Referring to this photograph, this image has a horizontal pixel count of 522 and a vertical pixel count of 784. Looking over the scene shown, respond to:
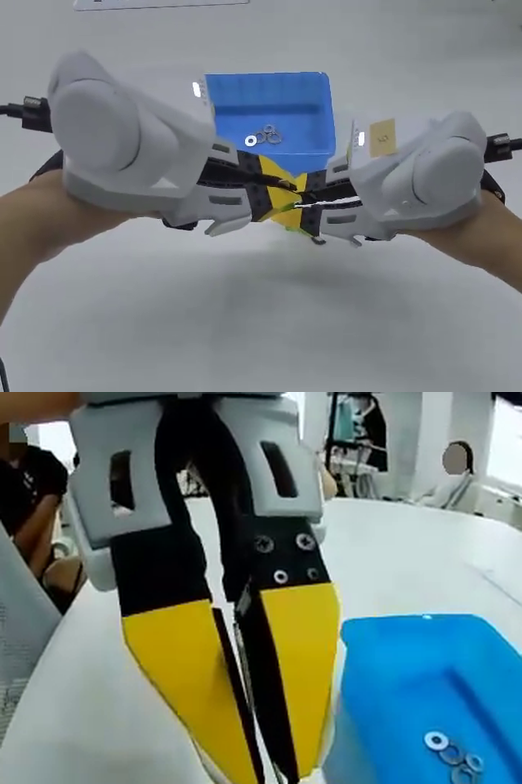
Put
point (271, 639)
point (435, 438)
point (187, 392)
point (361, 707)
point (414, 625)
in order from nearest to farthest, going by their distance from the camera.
point (271, 639) < point (187, 392) < point (361, 707) < point (414, 625) < point (435, 438)

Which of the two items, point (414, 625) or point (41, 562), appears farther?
point (41, 562)

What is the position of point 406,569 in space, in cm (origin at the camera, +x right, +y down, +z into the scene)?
(19.9, -3.2, 41.8)

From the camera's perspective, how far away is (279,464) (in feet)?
0.33

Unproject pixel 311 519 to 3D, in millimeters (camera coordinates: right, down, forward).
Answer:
(15, -21, 95)

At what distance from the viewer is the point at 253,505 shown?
3.55 inches

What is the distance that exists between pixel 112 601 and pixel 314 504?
29.6 centimetres

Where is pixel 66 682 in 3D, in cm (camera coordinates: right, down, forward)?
(-15.5, 6.6, 21.4)

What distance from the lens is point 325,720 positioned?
0.07 meters

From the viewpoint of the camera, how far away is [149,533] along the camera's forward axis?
0.256 ft

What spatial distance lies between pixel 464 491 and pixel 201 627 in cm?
226.6

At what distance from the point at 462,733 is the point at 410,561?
32.5 centimetres

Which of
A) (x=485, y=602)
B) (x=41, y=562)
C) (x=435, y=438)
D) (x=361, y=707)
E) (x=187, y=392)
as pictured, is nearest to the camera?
(x=187, y=392)

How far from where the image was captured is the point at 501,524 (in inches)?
35.14

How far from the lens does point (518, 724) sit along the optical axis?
0.15 meters

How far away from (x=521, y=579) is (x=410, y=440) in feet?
14.58

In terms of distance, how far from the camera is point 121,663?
23.6 cm

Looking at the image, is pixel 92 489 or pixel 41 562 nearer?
pixel 92 489

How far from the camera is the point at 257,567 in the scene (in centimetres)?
8.2

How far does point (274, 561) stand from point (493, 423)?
5.33m

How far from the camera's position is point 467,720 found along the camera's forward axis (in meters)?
0.18

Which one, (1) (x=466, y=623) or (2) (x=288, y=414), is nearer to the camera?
(2) (x=288, y=414)

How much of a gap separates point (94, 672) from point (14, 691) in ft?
0.39
